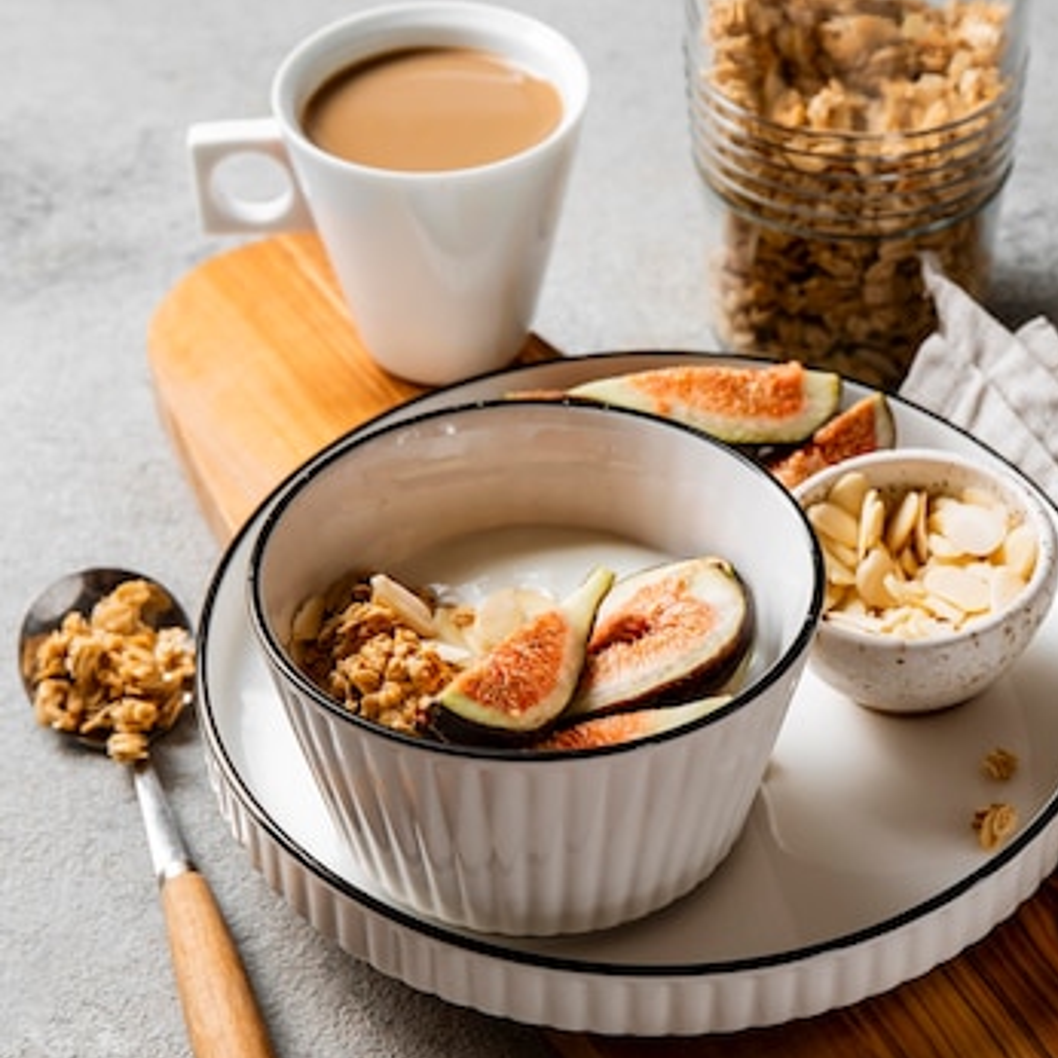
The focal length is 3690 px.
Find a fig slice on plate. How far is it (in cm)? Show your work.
Pixel: (729, 399)
Edge pixels: (573, 389), (836, 405)
Size in the image = sqrt((836 - 573)^2 + (405 - 389)^2) = 263 px
Real size ≈ 6.6 cm
Depth = focal length * real size / size in the image = 3690 * 6.6 / 263 = 92.6 cm
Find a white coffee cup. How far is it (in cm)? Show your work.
Pixel: (411, 221)
Edge pixels: (292, 53), (527, 331)
Size in the image = sqrt((527 - 292)^2 + (331 - 53)^2) = 364 px
Real size ≈ 9.6 cm
Depth = focal length * real size / size in the image = 3690 * 9.6 / 364 = 97.3 cm
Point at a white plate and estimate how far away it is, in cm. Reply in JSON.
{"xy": [793, 866], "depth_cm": 82.7}
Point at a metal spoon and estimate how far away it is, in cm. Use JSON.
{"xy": [203, 961], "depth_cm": 83.8}
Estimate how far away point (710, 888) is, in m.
0.822
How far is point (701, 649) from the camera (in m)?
0.805
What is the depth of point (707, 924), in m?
0.814
